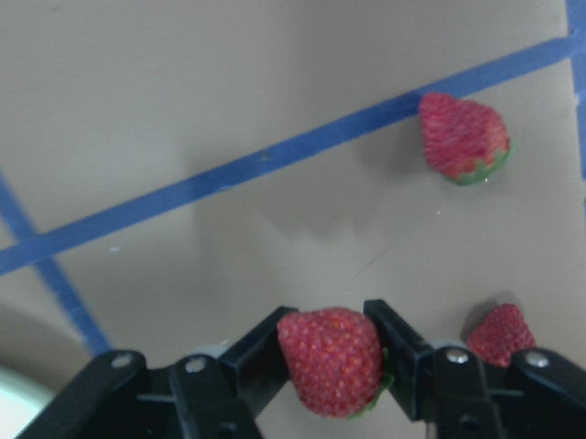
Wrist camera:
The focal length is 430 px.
If this photo were mirrored horizontally, which would appear on the left, the berry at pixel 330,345 or the small red strawberry at pixel 467,142?
A. the small red strawberry B. the berry
Answer: A
Panning a tight window horizontally from the berry toward the small red strawberry at pixel 467,142: is that a pan to the right or left?
A. right B. left
Answer: A
